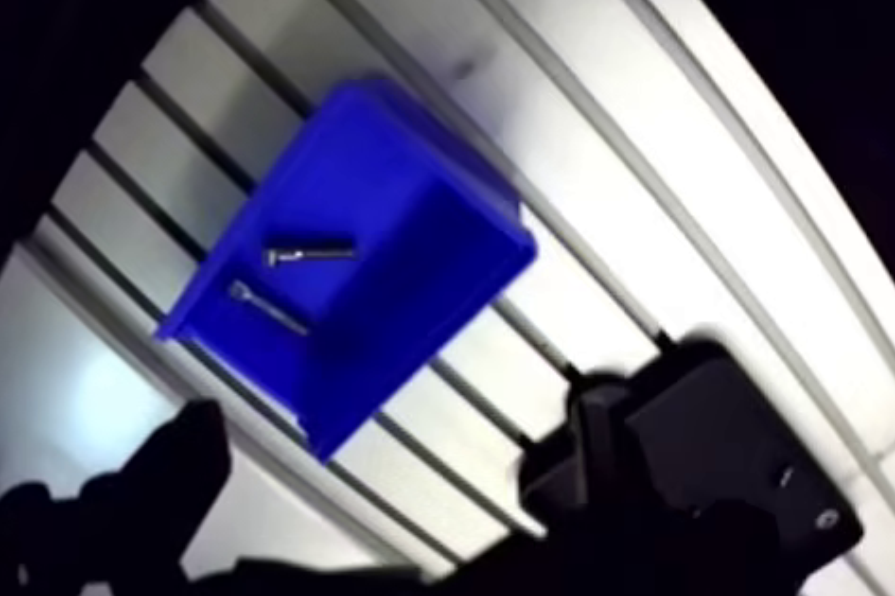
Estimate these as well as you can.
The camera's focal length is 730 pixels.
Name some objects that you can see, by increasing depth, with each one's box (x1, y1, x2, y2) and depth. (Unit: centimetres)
- metal bolt: [263, 244, 356, 267], 34.7 cm
- blue plastic bin: [157, 78, 535, 460], 35.3 cm

